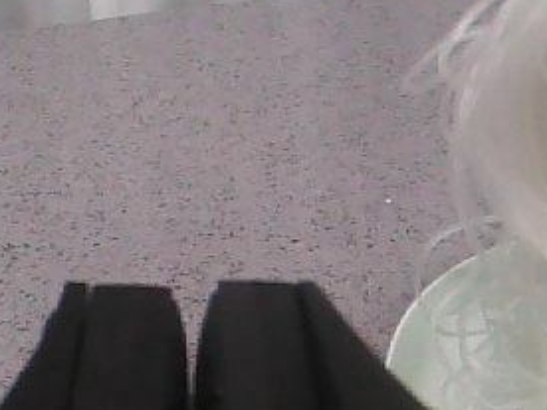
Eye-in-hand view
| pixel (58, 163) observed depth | 19.4 in |
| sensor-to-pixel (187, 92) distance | 21.9 in |
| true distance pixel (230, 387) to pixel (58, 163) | 16.1 in |
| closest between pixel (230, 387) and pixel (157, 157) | pixel (230, 387) |
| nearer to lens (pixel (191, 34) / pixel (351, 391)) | pixel (351, 391) |
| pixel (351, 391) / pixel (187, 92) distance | 18.7 in |
